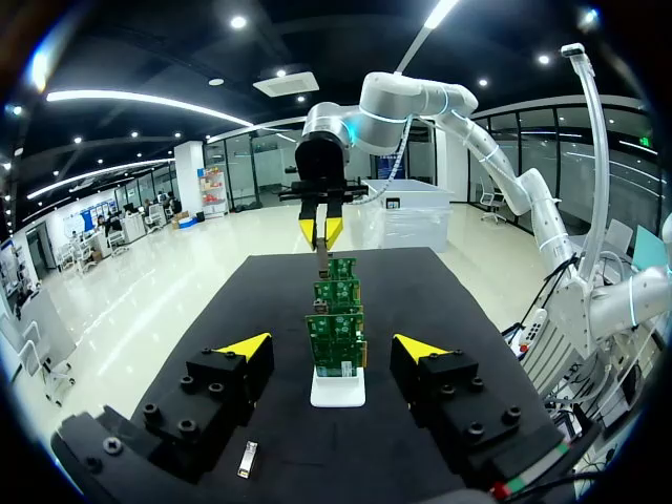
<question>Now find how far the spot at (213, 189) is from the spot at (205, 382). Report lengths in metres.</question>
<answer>Estimated: 6.32 m.</answer>
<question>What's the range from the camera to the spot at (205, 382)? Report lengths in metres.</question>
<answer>Somewhere near 0.06 m.</answer>
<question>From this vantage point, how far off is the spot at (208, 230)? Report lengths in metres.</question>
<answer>Approximately 4.33 m.</answer>
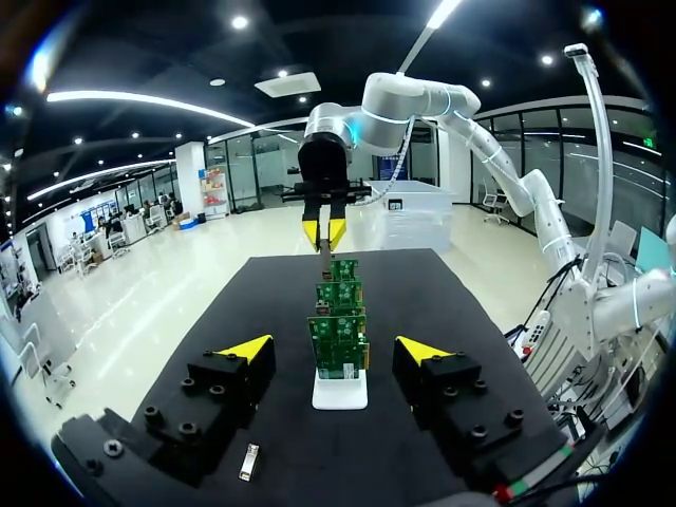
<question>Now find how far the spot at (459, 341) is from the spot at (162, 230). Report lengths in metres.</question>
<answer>Estimated: 7.28 m.</answer>
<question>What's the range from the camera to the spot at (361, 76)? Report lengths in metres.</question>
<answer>Somewhere near 2.89 m.</answer>
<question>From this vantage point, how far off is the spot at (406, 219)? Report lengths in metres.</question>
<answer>Approximately 2.40 m.</answer>
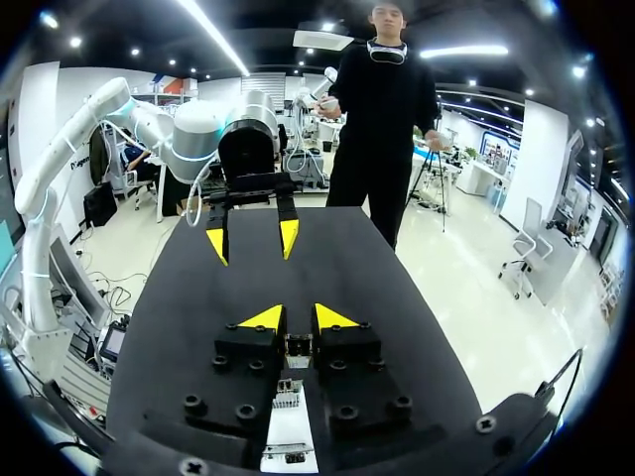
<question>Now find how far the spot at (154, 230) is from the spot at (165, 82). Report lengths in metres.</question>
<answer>Estimated: 4.70 m.</answer>
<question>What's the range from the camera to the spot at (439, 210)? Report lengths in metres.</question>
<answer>Somewhere near 2.60 m.</answer>
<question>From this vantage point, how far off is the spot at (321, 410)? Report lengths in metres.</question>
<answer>Approximately 0.23 m.</answer>
